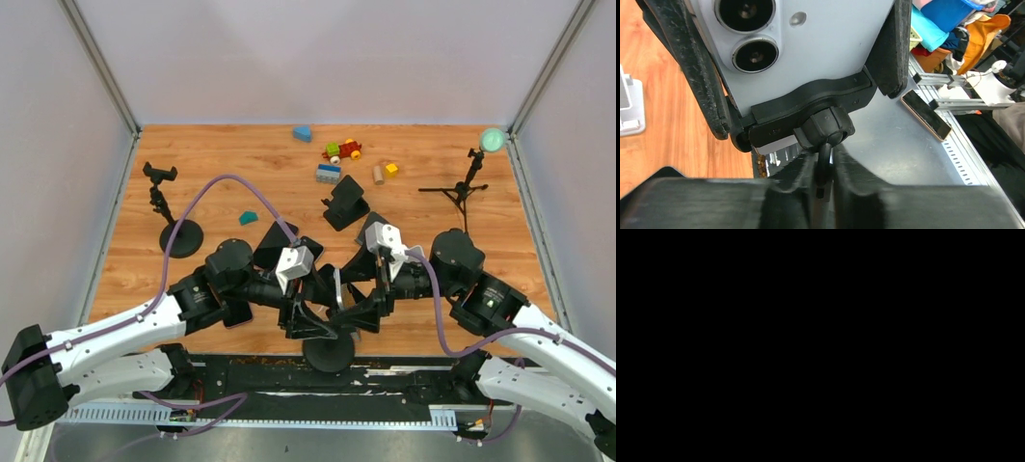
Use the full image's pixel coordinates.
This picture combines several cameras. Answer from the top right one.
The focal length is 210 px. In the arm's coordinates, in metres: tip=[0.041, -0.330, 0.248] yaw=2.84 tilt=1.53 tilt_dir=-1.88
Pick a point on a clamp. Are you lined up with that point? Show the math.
Clamp: at (811, 105)
Spot straight below the gripper: (824, 140)
Error right in the picture ≈ -0.022 m
Error up in the picture ≈ -0.013 m (measured parallel to the ground, though from here the point appears above the landing spot)
Picture right, in the arm's axes = (cos(yaw), sin(yaw)) = (cos(2.84), sin(2.84)) = (-0.955, 0.297)
Picture up, in the arm's axes = (-sin(yaw), cos(yaw)) = (-0.297, -0.955)
Move = error right × picture right + error up × picture up = -0.022 × (-0.955, 0.297) + (-0.013) × (-0.297, -0.955) = (0.025, 0.006) m
Target = tip + move = (0.041, -0.330) + (0.025, 0.006) = (0.066, -0.324) m
Distance to move = √(0.025² + 0.006²) = 0.026 m
Lined up (within 0.02 m)? 0.026 ≥ 0.02, so no
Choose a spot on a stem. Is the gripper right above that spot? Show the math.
Stem: at (824, 160)
Spot straight below the gripper: (824, 140)
Error right in the picture ≈ -0.010 m
Error up in the picture ≈ -0.032 m
Picture right, in the arm's axes = (cos(yaw), sin(yaw)) = (cos(2.84), sin(2.84)) = (-0.955, 0.297)
Picture up, in the arm's axes = (-sin(yaw), cos(yaw)) = (-0.297, -0.955)
Move = error right × picture right + error up × picture up = -0.010 × (-0.955, 0.297) + (-0.032) × (-0.297, -0.955) = (0.019, 0.028) m
Target = tip + move = (0.041, -0.330) + (0.019, 0.028) = (0.060, -0.302) m
Distance to move = √(0.019² + 0.028²) = 0.034 m
Lined up (within 0.02 m)? 0.034 ≥ 0.02, so no
